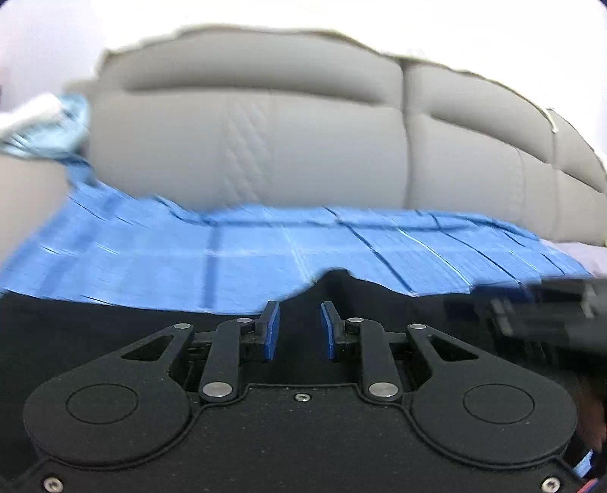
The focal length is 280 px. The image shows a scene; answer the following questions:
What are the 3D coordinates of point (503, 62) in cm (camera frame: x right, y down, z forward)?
(62.4, -54.8, 56.8)

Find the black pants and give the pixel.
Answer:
(334, 281)

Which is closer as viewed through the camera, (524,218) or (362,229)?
(362,229)

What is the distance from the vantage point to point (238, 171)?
485mm

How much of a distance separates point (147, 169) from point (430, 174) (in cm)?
57.5

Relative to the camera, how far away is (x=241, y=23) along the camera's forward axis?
43.0cm

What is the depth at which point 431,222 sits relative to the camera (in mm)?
533

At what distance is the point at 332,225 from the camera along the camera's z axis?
47.5 cm

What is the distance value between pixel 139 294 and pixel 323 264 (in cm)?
21.0

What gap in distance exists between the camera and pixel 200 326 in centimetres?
22.6

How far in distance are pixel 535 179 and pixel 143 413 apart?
952 mm

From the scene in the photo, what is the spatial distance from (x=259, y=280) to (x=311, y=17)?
1.586ft

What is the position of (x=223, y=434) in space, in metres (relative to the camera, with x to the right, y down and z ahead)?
(-0.015, 0.038, 0.046)

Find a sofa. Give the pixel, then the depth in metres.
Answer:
[266, 144], 0.483 metres

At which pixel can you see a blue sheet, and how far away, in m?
[247,250], 0.359 m

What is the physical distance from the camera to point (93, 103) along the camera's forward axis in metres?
0.459

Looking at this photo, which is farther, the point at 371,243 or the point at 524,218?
the point at 524,218

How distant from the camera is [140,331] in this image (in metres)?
0.204

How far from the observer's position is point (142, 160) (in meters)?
0.458
